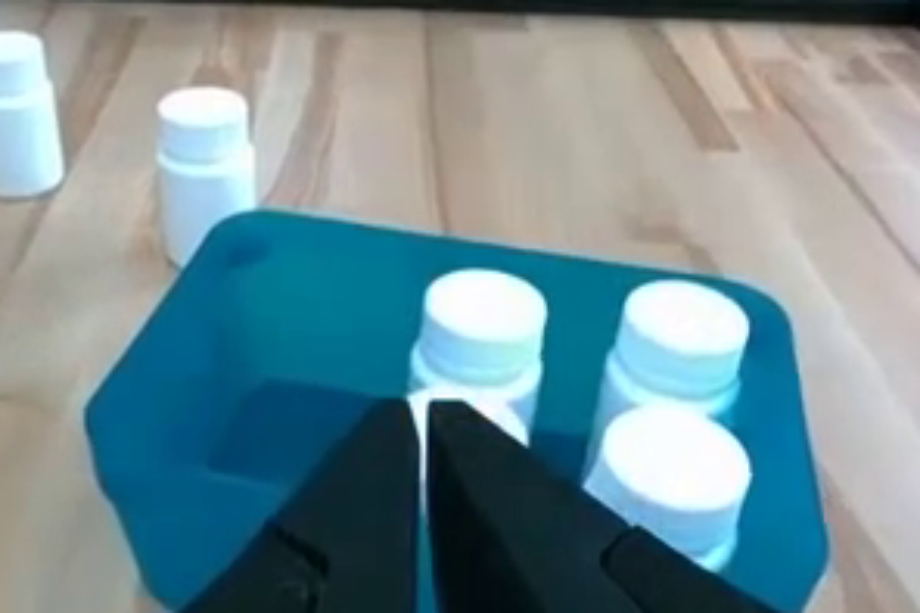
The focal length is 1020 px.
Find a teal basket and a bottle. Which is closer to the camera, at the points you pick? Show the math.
Teal basket: at (265, 353), depth ≈ 35.5 cm
Bottle: at (203, 113), depth ≈ 40.5 cm
Compare the depths: 35.5 < 40.5
Answer: teal basket
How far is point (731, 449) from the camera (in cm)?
24.6
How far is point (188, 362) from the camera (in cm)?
31.4
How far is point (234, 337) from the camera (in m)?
0.35
